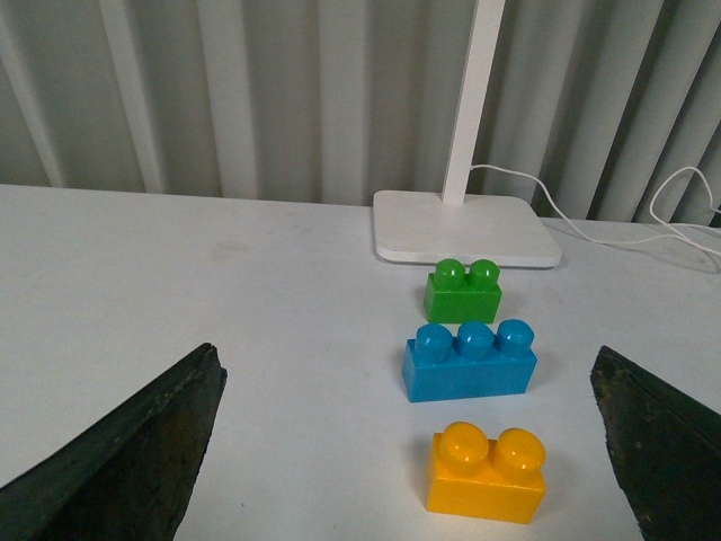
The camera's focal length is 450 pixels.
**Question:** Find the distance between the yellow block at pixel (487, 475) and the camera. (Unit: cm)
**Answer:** Somewhere near 25.7 centimetres.

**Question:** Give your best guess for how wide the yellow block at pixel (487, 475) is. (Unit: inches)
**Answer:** That'd be about 2.6 inches.

